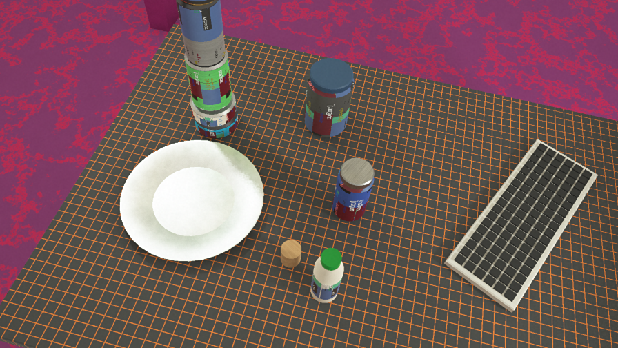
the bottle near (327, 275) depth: 73.7 centimetres.
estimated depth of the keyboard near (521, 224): 90.1 centimetres.
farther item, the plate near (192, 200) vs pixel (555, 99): Pixel (555, 99).
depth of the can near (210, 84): 87.5 centimetres.
